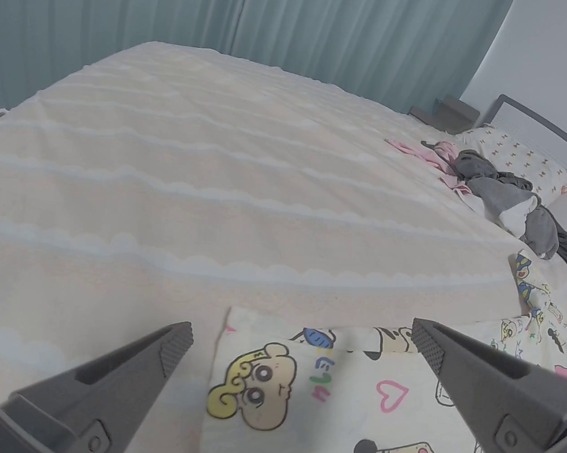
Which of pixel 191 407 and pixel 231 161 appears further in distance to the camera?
pixel 231 161

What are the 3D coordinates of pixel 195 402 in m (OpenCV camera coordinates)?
(-0.043, 0.085, 0.096)

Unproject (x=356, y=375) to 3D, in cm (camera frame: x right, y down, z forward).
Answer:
(4.1, 8.8, 12.1)

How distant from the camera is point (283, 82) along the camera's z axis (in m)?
0.644

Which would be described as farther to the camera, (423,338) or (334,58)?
(334,58)

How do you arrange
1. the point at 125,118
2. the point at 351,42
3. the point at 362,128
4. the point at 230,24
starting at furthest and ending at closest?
the point at 351,42
the point at 230,24
the point at 362,128
the point at 125,118

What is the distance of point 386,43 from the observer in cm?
100.7

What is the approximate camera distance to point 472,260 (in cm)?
26.1

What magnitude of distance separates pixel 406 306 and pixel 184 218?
0.634 ft

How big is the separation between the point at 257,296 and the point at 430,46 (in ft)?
5.722

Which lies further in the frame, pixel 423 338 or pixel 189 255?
pixel 189 255

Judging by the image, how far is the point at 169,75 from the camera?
0.408 meters

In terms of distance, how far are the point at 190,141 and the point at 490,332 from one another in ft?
1.240

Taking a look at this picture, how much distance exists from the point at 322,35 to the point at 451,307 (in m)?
1.284

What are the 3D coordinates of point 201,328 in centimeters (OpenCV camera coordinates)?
(-4.6, 5.7, 12.4)

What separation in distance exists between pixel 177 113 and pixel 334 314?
0.320 m

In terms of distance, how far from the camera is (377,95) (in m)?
1.264

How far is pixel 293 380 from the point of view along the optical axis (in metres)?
0.114

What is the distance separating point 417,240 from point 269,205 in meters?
0.180

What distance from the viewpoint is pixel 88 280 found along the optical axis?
0.387ft

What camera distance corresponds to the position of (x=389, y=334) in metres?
0.141

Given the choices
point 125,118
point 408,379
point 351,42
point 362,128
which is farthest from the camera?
point 351,42

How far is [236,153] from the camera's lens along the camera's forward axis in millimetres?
263
